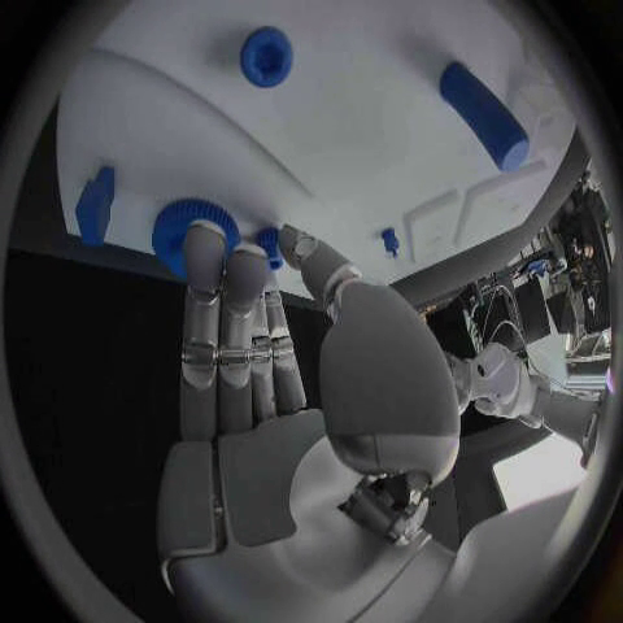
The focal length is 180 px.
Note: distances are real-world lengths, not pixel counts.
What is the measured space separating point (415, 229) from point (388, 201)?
46 mm

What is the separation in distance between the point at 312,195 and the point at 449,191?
4.67 inches

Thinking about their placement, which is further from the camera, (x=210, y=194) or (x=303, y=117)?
(x=210, y=194)

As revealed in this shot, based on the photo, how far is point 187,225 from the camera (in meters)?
0.083

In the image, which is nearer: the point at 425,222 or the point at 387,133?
the point at 387,133

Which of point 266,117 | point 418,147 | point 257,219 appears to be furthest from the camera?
point 257,219

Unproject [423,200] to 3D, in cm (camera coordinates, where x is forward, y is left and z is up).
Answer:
(11.5, -9.7, 7.3)

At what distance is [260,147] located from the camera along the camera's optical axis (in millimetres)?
68

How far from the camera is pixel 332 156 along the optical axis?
0.246 ft

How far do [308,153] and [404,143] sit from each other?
0.054m

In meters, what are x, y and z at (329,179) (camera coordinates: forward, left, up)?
(0.088, -0.013, 0.060)

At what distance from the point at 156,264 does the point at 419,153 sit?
0.213 meters

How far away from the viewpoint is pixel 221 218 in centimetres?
9.1

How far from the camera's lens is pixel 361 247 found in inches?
6.63

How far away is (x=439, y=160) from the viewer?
0.261 feet

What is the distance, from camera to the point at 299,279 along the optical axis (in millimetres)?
207

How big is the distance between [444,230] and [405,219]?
61 millimetres

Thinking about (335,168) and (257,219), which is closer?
(335,168)

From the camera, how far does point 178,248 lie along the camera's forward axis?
8.7 centimetres

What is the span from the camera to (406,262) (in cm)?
22.3

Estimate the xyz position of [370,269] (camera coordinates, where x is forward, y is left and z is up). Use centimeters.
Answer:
(22.0, -8.5, 4.4)

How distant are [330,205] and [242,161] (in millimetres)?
62

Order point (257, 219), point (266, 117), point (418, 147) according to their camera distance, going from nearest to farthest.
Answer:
point (266, 117), point (418, 147), point (257, 219)
